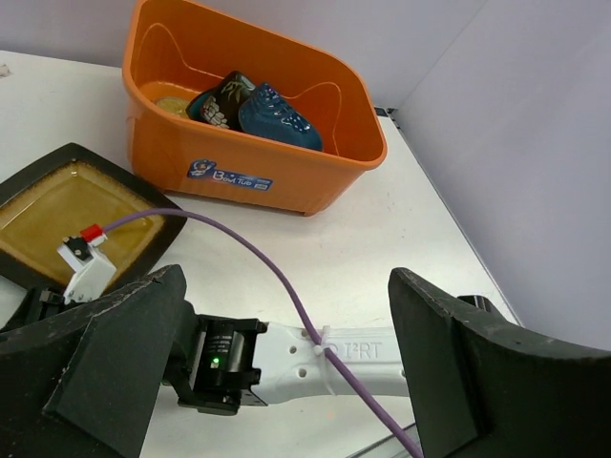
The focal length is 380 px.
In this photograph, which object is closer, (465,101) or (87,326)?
(87,326)

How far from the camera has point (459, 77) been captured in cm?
88.7

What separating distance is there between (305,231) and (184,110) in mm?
272

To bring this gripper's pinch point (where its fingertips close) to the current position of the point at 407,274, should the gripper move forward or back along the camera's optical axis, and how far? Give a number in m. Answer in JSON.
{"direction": "back", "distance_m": 0.020}

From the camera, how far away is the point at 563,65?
27.99 inches

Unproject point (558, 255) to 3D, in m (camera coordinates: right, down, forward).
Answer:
(0.522, 0.046, 0.746)

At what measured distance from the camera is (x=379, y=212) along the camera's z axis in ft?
2.48

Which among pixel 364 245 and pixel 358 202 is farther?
pixel 358 202

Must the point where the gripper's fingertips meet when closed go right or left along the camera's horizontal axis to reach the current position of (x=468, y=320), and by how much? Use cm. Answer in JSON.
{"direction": "right", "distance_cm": 4.6}

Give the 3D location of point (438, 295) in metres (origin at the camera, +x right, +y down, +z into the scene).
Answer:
(0.041, 0.018, 0.108)

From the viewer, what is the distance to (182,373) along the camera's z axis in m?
0.32

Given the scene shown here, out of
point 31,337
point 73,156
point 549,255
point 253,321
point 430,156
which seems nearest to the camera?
point 31,337

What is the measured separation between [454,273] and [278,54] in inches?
21.21

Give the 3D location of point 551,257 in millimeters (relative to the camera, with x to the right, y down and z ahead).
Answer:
(515, 50, 756)

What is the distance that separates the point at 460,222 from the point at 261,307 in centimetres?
60.5

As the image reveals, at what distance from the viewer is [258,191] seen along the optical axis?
0.56m

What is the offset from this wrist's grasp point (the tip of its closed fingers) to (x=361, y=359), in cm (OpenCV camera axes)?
(5.7, 8.8, 16.0)

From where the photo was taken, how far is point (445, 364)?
0.304 feet

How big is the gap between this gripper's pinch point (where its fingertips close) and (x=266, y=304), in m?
0.40

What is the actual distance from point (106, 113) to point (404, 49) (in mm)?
660

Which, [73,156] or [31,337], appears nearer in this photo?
[31,337]

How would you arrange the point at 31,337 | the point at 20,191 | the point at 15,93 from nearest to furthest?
the point at 31,337
the point at 20,191
the point at 15,93

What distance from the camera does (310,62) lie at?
2.212 ft

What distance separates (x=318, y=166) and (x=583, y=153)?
54.0 cm

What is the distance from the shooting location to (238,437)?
426mm

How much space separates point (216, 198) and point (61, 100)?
27.6 cm

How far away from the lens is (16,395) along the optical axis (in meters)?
0.06
